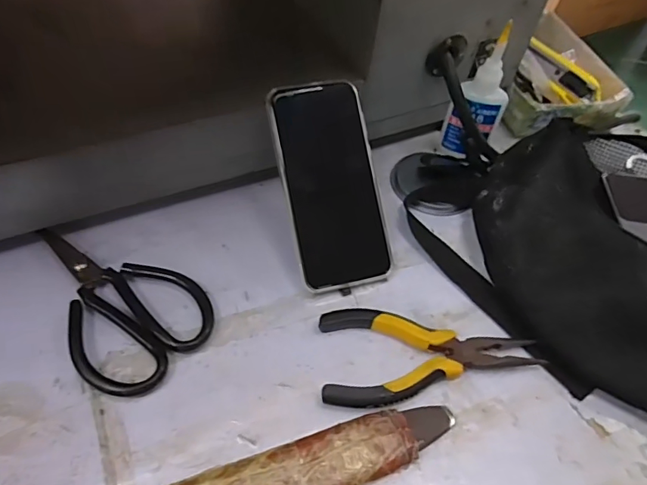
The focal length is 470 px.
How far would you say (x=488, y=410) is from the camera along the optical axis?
1.090ft

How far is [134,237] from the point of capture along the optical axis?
401 mm

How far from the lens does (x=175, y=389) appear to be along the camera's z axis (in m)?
0.32

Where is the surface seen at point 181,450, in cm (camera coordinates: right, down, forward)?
(-9.2, 13.4, 29.9)

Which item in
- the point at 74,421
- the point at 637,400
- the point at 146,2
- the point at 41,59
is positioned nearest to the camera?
the point at 74,421

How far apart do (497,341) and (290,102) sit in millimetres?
239

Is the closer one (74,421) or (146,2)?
(74,421)

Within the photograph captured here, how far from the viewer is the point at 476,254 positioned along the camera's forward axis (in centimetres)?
41.6

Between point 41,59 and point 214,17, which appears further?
point 214,17

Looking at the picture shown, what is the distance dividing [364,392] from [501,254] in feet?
0.52

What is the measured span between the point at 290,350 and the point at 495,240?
0.608ft

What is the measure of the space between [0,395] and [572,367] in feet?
1.31

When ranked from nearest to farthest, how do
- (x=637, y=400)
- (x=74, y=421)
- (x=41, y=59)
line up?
(x=74, y=421)
(x=637, y=400)
(x=41, y=59)

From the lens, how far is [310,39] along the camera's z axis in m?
0.48

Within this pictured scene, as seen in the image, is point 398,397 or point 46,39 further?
point 46,39

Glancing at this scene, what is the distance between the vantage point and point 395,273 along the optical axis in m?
0.40

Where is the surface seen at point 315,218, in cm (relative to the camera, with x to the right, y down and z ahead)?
(-0.7, -1.9, 37.5)

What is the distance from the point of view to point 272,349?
34.6 centimetres

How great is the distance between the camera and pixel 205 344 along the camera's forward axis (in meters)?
0.34

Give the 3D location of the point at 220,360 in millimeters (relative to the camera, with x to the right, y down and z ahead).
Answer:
(-75, 86, 339)

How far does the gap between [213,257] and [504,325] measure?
0.24 m

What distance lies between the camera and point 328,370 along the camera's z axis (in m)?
0.34

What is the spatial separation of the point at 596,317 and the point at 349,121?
23.3cm
